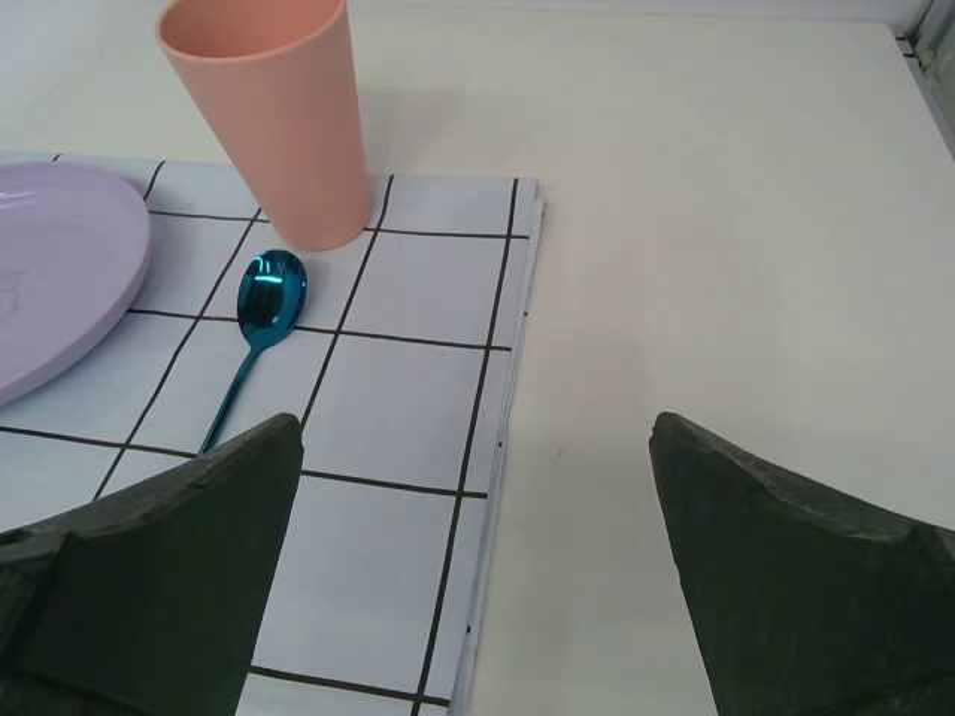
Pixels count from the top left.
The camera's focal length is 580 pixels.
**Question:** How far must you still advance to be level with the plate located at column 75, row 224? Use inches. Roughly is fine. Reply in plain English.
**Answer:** The axial distance from the jaws to the plate located at column 75, row 224 is 9 in.

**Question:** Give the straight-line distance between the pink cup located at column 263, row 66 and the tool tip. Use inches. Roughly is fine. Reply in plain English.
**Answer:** Distance from the claw tips to the pink cup located at column 263, row 66 is estimated at 8 in.

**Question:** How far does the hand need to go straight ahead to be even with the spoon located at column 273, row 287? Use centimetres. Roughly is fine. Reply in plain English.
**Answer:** The approach depth from the fingertips to the spoon located at column 273, row 287 is about 14 cm.

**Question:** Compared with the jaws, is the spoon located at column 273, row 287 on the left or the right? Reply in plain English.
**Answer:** The spoon located at column 273, row 287 is positioned to the gripper's left.

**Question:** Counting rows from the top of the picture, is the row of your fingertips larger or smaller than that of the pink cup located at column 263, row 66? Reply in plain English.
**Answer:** The row number is larger for the fingertips.

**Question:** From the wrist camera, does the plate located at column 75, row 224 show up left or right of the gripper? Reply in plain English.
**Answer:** The lateral correction needed for the plate located at column 75, row 224 is to the left.

